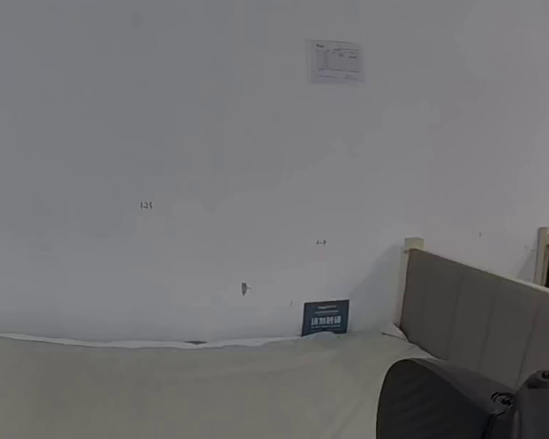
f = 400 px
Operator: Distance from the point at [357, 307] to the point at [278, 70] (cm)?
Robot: 90
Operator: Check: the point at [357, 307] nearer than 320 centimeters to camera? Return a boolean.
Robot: true
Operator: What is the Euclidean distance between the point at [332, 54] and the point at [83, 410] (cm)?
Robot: 136
